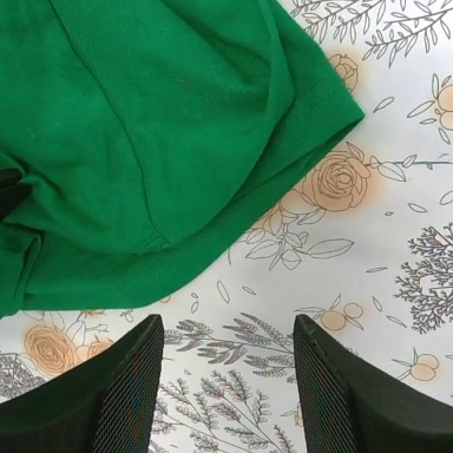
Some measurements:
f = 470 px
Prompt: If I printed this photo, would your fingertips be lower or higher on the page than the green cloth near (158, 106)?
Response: lower

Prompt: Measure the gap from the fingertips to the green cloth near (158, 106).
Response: 3.9 inches

